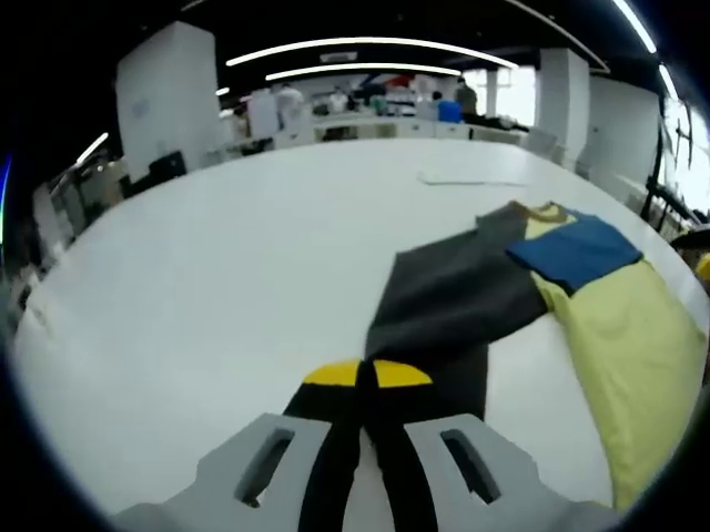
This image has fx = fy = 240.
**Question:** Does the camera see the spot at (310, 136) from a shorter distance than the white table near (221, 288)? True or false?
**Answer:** false

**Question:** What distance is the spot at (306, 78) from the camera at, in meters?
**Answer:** 4.756 m

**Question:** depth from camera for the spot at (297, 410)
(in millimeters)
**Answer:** 68 mm

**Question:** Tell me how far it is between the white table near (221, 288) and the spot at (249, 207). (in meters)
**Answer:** 0.212 m

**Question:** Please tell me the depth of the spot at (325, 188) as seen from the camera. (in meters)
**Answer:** 0.405 m

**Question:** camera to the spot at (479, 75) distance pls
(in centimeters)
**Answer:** 416.0 cm

